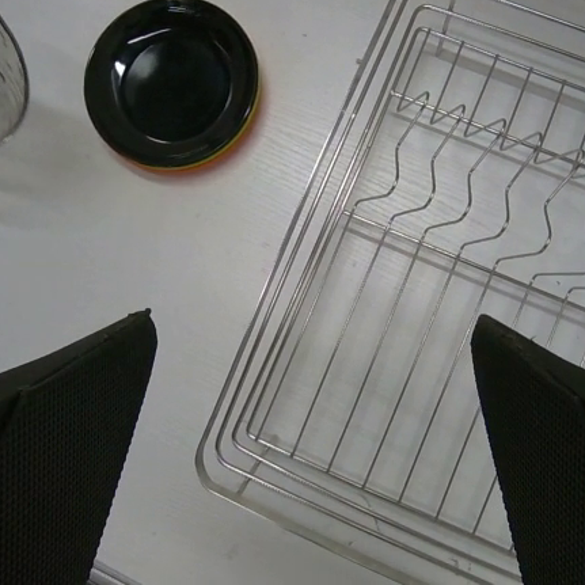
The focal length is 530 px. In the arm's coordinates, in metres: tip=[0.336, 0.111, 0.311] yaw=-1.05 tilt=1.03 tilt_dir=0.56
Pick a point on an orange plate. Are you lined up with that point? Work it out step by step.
Orange plate: at (192, 162)
Spot straight below the gripper: (349, 336)
Offset right in the image ≈ -0.131 m
Offset up in the image ≈ 0.143 m
Image right, in the arm's axes = (cos(yaw), sin(yaw)) = (cos(-1.05), sin(-1.05)) = (0.498, -0.867)
Image up, in the arm's axes = (-sin(yaw), cos(yaw)) = (0.867, 0.498)
Move = offset right * image right + offset up * image up = -0.131 * (0.498, -0.867) + 0.143 * (0.867, 0.498) = (0.059, 0.185) m
Target = tip + move = (0.336, 0.111) + (0.059, 0.185) = (0.395, 0.296) m
Length of the move = sqrt(0.059^2 + 0.185^2) = 0.194 m
Lined up (within 0.02 m)? 0.194 >= 0.02, so no
